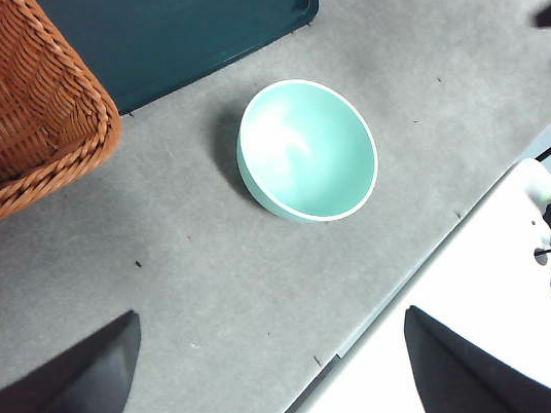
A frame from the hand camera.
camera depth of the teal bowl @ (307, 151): 431 millimeters
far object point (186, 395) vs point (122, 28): point (122, 28)
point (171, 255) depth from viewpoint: 353 millimeters
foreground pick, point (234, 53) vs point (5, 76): point (5, 76)
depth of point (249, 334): 357 millimeters
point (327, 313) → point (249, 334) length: 71 millimeters
